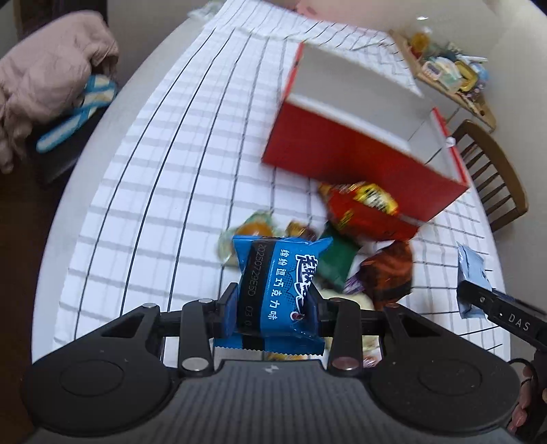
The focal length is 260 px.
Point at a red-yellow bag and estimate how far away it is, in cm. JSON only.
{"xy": [365, 208], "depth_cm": 25.4}
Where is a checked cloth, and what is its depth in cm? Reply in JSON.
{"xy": [191, 143], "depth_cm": 32.4}
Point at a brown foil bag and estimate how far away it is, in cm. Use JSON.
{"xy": [388, 273], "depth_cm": 23.5}
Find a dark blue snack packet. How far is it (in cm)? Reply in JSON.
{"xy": [277, 283], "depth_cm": 13.9}
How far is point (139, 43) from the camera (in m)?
0.84
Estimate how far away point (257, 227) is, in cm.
25.6
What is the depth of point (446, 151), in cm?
33.4
